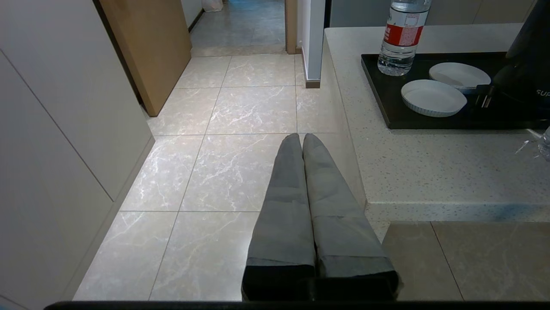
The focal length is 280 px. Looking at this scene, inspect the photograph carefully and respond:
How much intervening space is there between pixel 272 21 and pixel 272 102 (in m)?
1.974

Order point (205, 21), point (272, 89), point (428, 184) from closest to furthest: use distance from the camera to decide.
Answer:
point (428, 184)
point (272, 89)
point (205, 21)

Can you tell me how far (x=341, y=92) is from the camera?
1.756 ft

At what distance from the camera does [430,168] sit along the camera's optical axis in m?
0.384

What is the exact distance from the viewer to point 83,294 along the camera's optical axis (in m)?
1.101

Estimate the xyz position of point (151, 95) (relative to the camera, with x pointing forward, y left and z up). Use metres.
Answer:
(1.985, 0.885, 0.436)

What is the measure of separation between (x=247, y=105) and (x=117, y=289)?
57.30 inches

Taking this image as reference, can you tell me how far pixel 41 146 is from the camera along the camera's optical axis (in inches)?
38.24

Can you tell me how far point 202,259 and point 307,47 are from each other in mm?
1734

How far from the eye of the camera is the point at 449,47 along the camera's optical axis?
655 mm

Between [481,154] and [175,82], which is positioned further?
[175,82]

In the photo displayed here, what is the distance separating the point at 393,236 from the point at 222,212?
803mm

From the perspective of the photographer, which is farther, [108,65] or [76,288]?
[108,65]

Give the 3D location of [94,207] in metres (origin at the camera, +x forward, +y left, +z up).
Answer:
(1.230, 0.803, -0.220)

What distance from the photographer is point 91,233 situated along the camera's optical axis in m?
1.201

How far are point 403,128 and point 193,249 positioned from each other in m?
1.087

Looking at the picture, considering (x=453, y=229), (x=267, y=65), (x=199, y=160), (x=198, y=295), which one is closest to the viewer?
(x=198, y=295)

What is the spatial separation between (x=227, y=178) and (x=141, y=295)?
0.697 metres

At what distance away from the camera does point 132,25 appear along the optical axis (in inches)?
68.47

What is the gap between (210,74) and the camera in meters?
2.599

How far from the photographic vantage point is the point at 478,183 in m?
0.362

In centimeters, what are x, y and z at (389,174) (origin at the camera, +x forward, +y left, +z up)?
(38.0, -15.3, -2.3)
